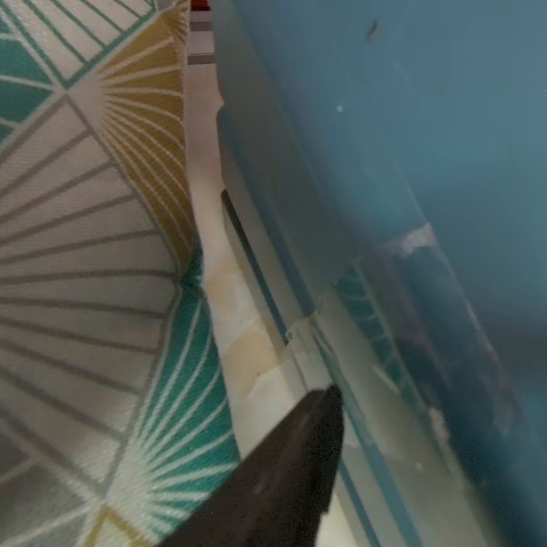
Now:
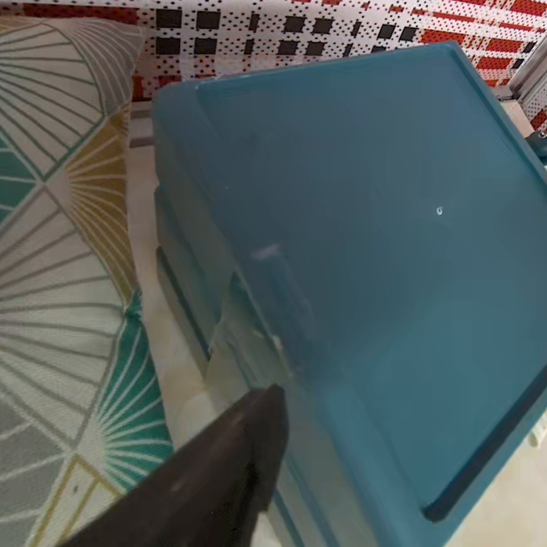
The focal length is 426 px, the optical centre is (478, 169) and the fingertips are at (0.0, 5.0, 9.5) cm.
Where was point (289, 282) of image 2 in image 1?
[457, 300]
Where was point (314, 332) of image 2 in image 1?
[507, 413]
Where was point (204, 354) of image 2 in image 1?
[279, 333]
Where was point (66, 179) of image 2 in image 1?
[98, 89]
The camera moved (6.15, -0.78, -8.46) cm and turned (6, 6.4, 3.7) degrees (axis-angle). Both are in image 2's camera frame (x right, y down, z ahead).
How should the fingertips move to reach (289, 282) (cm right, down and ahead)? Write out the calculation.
Match in image 1: (457, 300)
Lens distortion: small
Corrected for the turn = (457, 300) rotated by (-6, -6.4, -3.7) degrees = (418, 355)
Parallax in x = 418 − 289 = 129 px
Pixels from centre = 418 − 478 = -60 px
Depth = (focal length × move right − pixels from centre × move ahead) ÷ parallax = (426 × 6.15 − (-60) × (-8.46)) ÷ 129 = (2619.9 − 507.6) ÷ 129 = 2112.3 ÷ 129 = 16.4 cm
Right of the camera ≈ -7.3 cm
Down from the camera ≈ 4.1 cm
From the fingertips = (right, down, depth) − fingertips = (-7.3, 4.1, 16.4) − (0.0, 5.0, 9.5) = (-7.3, -0.9, 6.9) cm
Between the fingers? no
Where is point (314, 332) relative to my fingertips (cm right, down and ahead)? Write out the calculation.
Match in image 1: (507, 413)
Lens distortion: small
Corrected for the turn = (507, 413) rotated by (-6, -6.4, -3.7) degrees = (478, 474)
Parallax in x = 478 − 314 = 164 px
Pixels from centre = 478 − 478 = 0 px
Depth = (focal length × move right − pixels from centre × move ahead) ÷ parallax = (426 × 6.15 − 0 × (-8.46)) ÷ 164 = (2619.9 − 0) ÷ 164 = 2619.9 ÷ 164 = 16.0 cm
Right of the camera ≈ -6.2 cm
Down from the camera ≈ 5.8 cm
From the fingertips = (right, down, depth) − fingertips = (-6.2, 5.8, 16.0) − (0.0, 5.0, 9.5) = (-6.2, 0.8, 6.5) cm
Between the fingers? no
